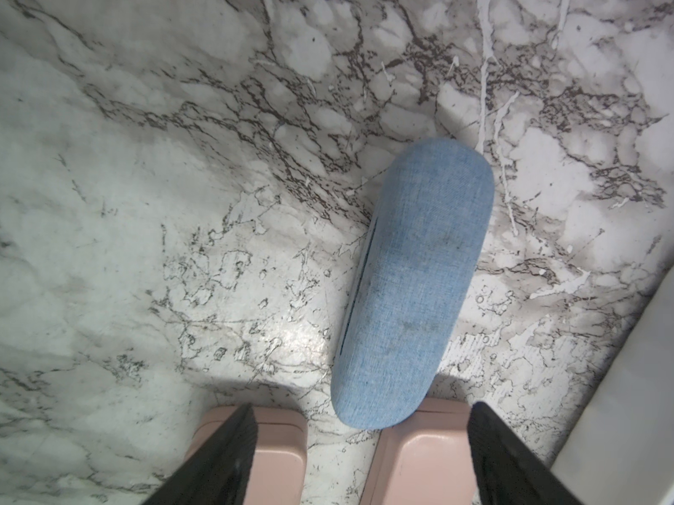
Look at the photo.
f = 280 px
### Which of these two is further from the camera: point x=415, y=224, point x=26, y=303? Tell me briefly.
Point x=26, y=303, it's more distant.

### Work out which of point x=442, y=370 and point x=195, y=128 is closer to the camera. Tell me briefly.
Point x=195, y=128, it seems.

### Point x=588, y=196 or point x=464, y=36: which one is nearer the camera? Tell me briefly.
Should be point x=464, y=36.

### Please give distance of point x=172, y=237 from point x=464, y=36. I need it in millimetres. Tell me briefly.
They're about 182 mm apart.

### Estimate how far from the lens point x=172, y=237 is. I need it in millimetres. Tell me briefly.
I'd estimate 155 mm.

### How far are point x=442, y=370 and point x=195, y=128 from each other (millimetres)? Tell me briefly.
~202 mm

